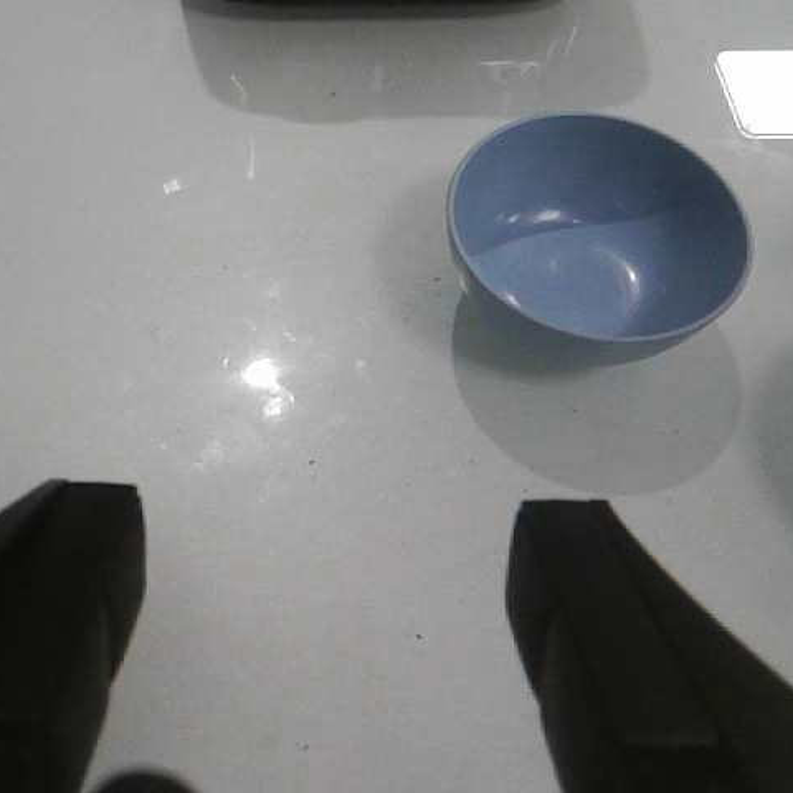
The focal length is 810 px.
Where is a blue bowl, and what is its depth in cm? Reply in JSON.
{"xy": [597, 235], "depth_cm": 42.2}
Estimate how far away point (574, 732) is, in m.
0.084
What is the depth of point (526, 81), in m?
0.499
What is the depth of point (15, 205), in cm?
44.0
